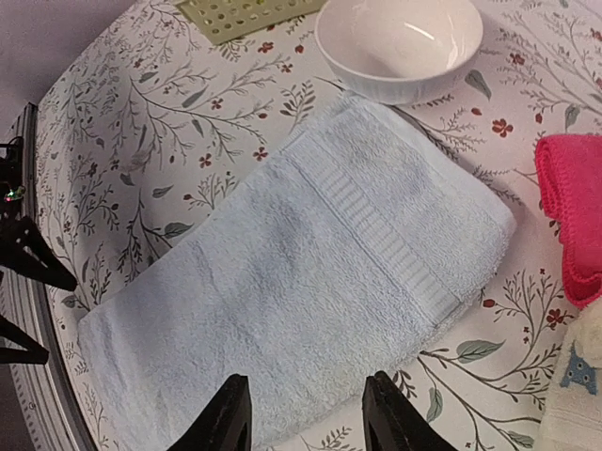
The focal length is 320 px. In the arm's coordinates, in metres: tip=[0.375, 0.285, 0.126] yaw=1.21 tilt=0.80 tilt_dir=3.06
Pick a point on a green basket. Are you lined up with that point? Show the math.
Green basket: at (222, 19)
Going straight down, the gripper lands at: (350, 356)
Gap right in the image ~ -0.103 m
Gap up in the image ~ 0.310 m
Image right, in the arm's axes = (cos(yaw), sin(yaw)) = (cos(1.21), sin(1.21)) = (0.353, 0.936)
Image up, in the arm's axes = (-sin(yaw), cos(yaw)) = (-0.936, 0.353)
Move = gap right * image right + gap up * image up = -0.103 * (0.353, 0.936) + 0.310 * (-0.936, 0.353) = (-0.327, 0.013) m
Target = tip + move = (0.375, 0.285) + (-0.327, 0.013) = (0.048, 0.298) m
Distance to move = sqrt((-0.327)**2 + 0.013**2) = 0.327 m
Lined up (within 0.02 m)? 0.327 >= 0.02, so no
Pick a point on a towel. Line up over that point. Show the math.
Towel: at (567, 160)
Going straight down, the gripper lands at: (350, 356)
Gap right in the image ~ 0.152 m
Gap up in the image ~ 0.102 m
Image right, in the arm's axes = (cos(yaw), sin(yaw)) = (cos(1.21), sin(1.21)) = (0.353, 0.936)
Image up, in the arm's axes = (-sin(yaw), cos(yaw)) = (-0.936, 0.353)
Move = gap right * image right + gap up * image up = 0.152 * (0.353, 0.936) + 0.102 * (-0.936, 0.353) = (-0.042, 0.178) m
Target = tip + move = (0.375, 0.285) + (-0.042, 0.178) = (0.333, 0.463) m
Distance to move = sqrt((-0.042)**2 + 0.178**2) = 0.183 m
Lined up before the move (within 0.02 m)? 0.183 >= 0.02, so no
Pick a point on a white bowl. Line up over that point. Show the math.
White bowl: at (400, 52)
Going straight down, the gripper lands at: (350, 356)
Gap right in the image ~ 0.059 m
Gap up in the image ~ 0.219 m
Image right, in the arm's axes = (cos(yaw), sin(yaw)) = (cos(1.21), sin(1.21)) = (0.353, 0.936)
Image up, in the arm's axes = (-sin(yaw), cos(yaw)) = (-0.936, 0.353)
Move = gap right * image right + gap up * image up = 0.059 * (0.353, 0.936) + 0.219 * (-0.936, 0.353) = (-0.184, 0.133) m
Target = tip + move = (0.375, 0.285) + (-0.184, 0.133) = (0.191, 0.418) m
Distance to move = sqrt((-0.184)**2 + 0.133**2) = 0.227 m
Lined up before the move (within 0.02 m)? 0.227 >= 0.02, so no
